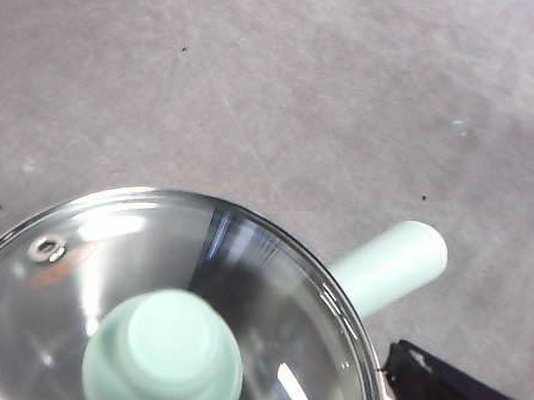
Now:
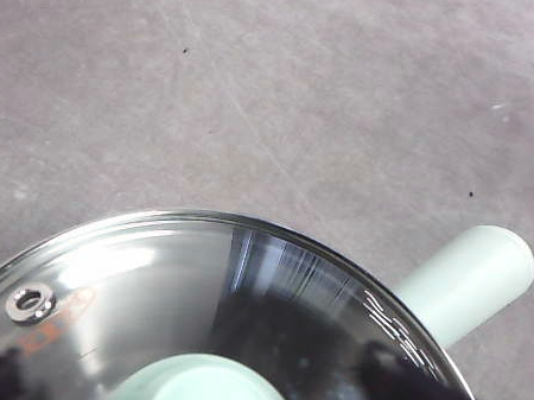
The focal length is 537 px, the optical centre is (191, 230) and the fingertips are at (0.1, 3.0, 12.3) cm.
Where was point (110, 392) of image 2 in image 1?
[103, 319]
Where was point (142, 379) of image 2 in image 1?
[129, 303]
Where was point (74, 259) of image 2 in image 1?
[83, 219]
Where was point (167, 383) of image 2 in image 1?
[148, 302]
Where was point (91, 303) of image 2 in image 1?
[93, 254]
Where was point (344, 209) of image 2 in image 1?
[311, 202]
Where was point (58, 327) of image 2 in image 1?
[67, 268]
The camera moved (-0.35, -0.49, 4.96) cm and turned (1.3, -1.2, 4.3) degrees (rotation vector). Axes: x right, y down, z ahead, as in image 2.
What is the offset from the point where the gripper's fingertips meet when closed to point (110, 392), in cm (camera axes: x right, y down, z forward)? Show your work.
Same point in image 1: (103, 319)
Lens distortion: small
With the camera's turn undone = (103, 319) rotated by (-1.3, 1.2, -4.3) degrees = (122, 337)
Disparity in y = 337 − 392 = -55 px
Pixels from centre = 337 − 230 = 107 px
Depth = (focal length × move down − pixels from centre × move ahead) / disparity = (537 × (-0.49) − 107 × 4.96) / (-55) = (-263.13 − 530.72) / (-55) = -793.85 / (-55) = 14.4 cm
Right of the camera = (x − centre x) × depth / focal length = (110 − 191) × 14.4 / 537 = -2.2 cm
Down from the camera = (y − centre y) × depth / focal length = (392 − 230) × 14.4 / 537 = 4.3 cm
Offset = (right, down, depth) − fingertips = (-2.2, 4.3, 14.4) − (0.1, 3.0, 12.3) = (-2.3, 1.3, 2.1) cm
Between the fingers? no
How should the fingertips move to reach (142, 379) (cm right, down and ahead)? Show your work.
Same point in image 1: (129, 303)
Lens distortion: small
With the camera's turn undone = (129, 303) rotated by (-1.3, 1.2, -4.3) degrees = (146, 319)
Disparity in y = 319 − 379 = -60 px
Pixels from centre = 319 − 230 = 89 px
Depth = (focal length × move down − pixels from centre × move ahead) / disparity = (537 × (-0.49) − 89 × 4.96) / (-60) = (-263.13 − 441.44) / (-60) = -704.57 / (-60) = 11.7 cm
Right of the camera = (x − centre x) × depth / focal length = (142 − 191) × 11.7 / 537 = -1.1 cm
Down from the camera = (y − centre y) × depth / focal length = (379 − 230) × 11.7 / 537 = 3.2 cm
Offset = (right, down, depth) − fingertips = (-1.1, 3.2, 11.7) − (0.1, 3.0, 12.3) = (-1.2, 0.2, -0.6) cm
Between the fingers? yes
